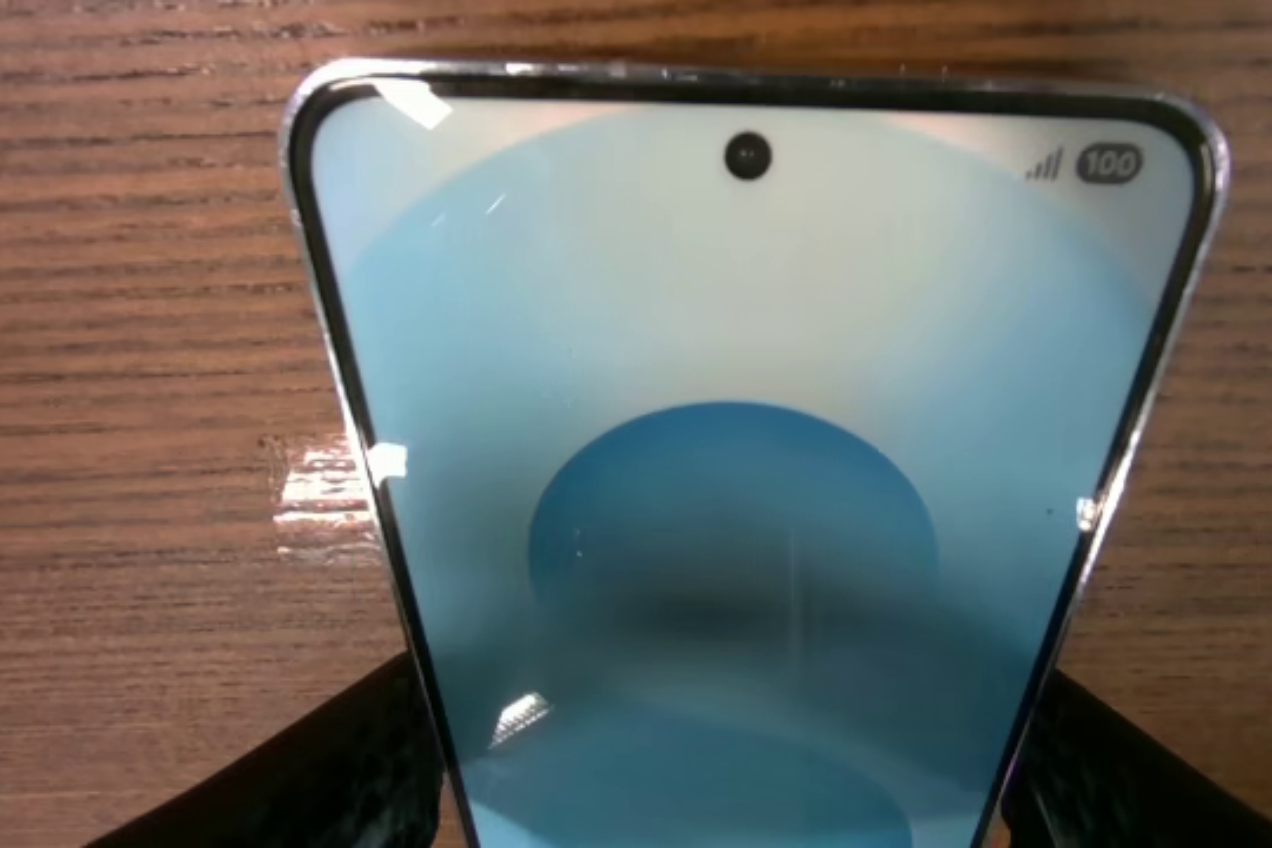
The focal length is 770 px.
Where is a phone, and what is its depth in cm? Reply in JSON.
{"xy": [752, 316], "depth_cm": 6.0}
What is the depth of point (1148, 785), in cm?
6.5
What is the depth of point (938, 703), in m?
0.082
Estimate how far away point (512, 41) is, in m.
0.060
